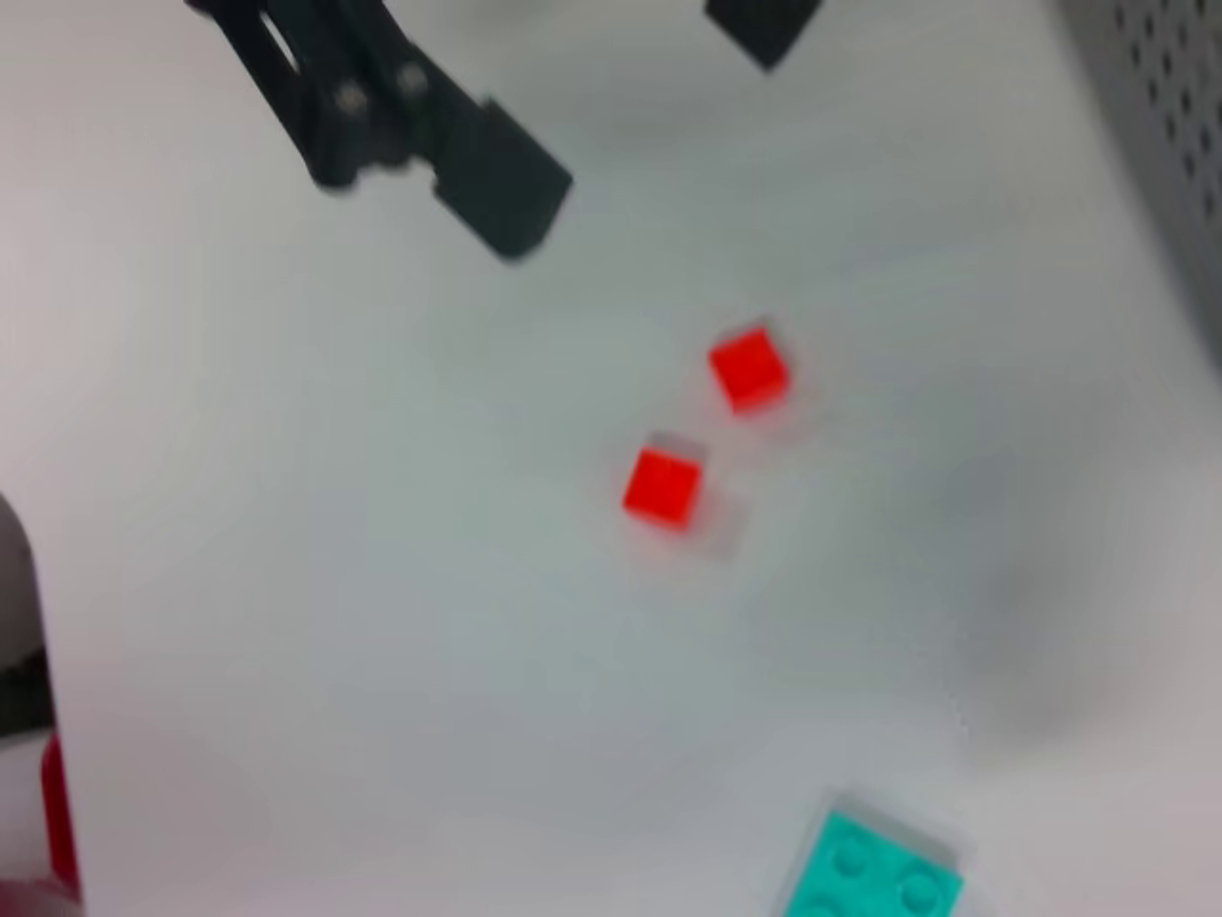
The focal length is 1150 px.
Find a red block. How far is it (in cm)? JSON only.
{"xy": [749, 363], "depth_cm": 29.1}
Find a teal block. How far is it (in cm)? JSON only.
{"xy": [860, 874], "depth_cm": 25.8}
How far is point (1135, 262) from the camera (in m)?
0.299
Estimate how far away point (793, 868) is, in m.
0.267
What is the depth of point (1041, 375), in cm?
29.4
